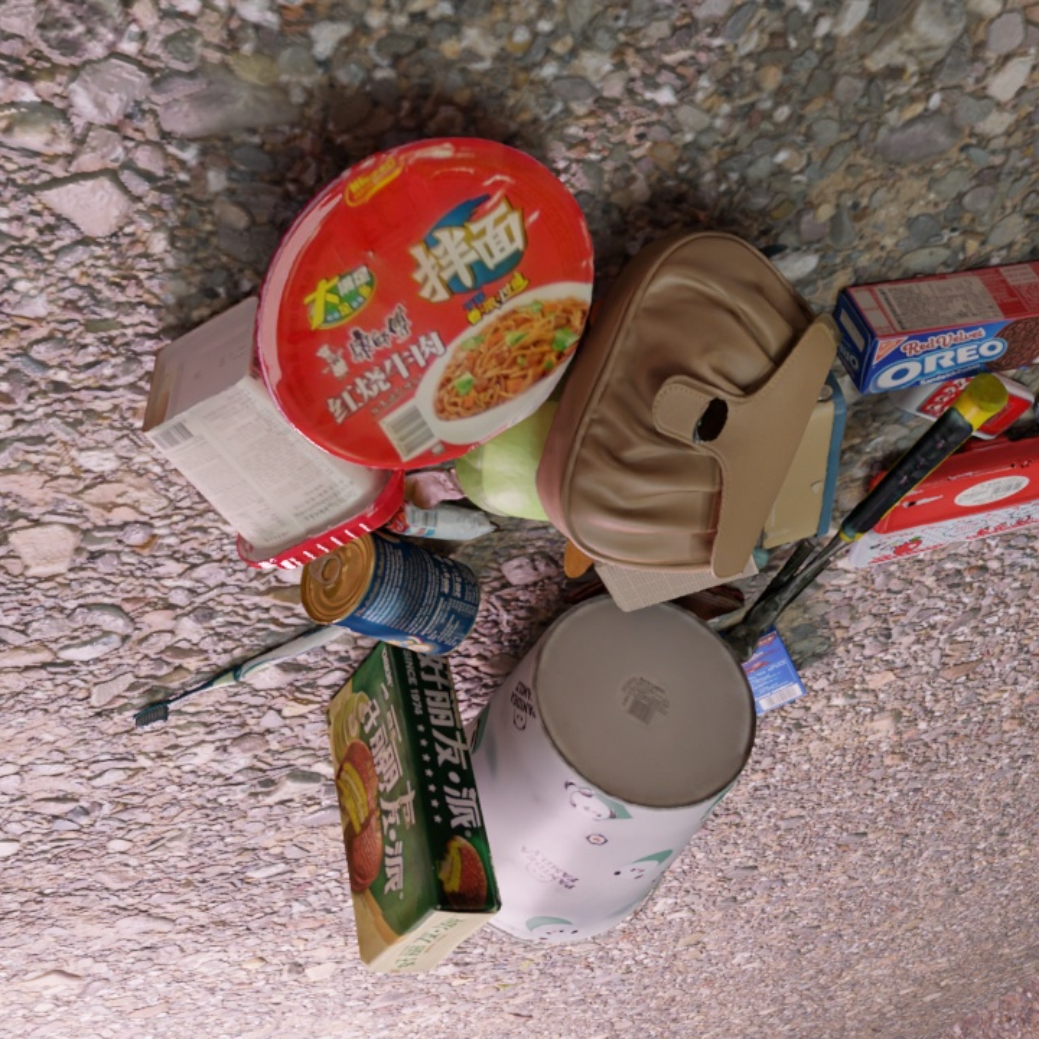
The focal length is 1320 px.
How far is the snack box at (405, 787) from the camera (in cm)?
105.3
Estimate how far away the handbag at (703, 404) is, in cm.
78.6
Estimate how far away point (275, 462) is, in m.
0.71
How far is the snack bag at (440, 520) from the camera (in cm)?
94.6
